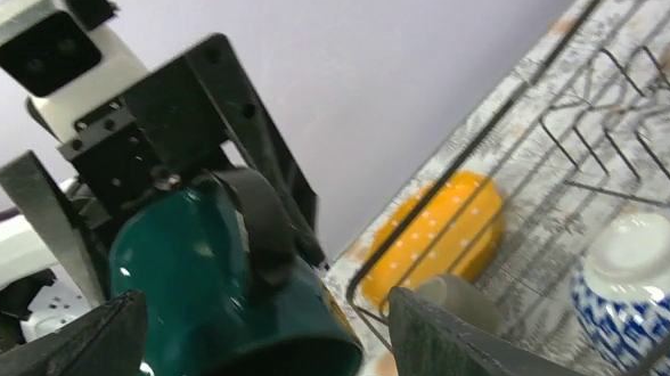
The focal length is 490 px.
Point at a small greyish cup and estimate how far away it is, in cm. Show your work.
Pixel: (465, 302)
Edge pixels: (425, 281), (500, 318)
Size in pixels = √((500 - 425)² + (318 - 281)²) = 84 px
Real size ≈ 6.7 cm
Distance from the camera = focal length · real size / size in pixels = 490 · 6.7 / 84 = 39.1 cm
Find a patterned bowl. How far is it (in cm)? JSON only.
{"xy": [659, 289], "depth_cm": 27.3}
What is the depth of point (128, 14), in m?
0.695
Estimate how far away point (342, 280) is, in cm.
71.7
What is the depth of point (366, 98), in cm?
78.1
